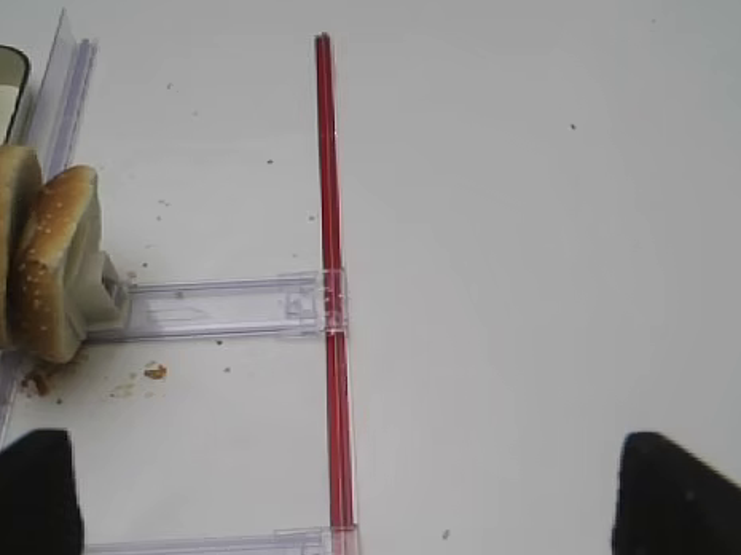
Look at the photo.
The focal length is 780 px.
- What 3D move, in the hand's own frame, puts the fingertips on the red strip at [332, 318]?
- left by 0.7cm, down by 9.4cm and forward by 26.8cm
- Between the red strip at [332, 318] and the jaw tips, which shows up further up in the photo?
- the red strip at [332, 318]
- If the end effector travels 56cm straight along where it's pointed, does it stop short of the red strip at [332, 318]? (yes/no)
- no
